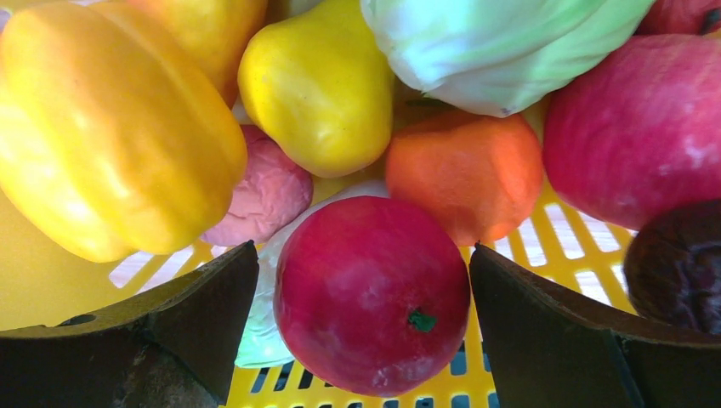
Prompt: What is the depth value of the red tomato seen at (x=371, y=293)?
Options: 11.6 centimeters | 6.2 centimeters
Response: 11.6 centimeters

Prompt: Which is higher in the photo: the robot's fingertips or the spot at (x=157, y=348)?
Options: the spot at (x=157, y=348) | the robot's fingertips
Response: the robot's fingertips

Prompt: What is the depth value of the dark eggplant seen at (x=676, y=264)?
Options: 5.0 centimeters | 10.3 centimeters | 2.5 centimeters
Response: 10.3 centimeters

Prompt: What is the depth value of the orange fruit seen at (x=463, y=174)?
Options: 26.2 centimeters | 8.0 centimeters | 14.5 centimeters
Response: 14.5 centimeters

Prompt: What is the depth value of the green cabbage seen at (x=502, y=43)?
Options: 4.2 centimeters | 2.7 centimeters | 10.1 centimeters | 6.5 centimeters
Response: 10.1 centimeters

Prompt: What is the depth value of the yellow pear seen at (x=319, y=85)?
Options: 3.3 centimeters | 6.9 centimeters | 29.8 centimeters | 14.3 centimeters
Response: 14.3 centimeters

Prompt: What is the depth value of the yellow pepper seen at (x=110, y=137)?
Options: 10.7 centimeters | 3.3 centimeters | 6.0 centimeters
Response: 10.7 centimeters

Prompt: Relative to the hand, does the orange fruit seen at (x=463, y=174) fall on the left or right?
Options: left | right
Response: right

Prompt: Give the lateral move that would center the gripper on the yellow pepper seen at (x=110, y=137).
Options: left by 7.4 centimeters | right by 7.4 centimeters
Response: left by 7.4 centimeters

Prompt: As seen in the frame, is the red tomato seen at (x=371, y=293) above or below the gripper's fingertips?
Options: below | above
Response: below

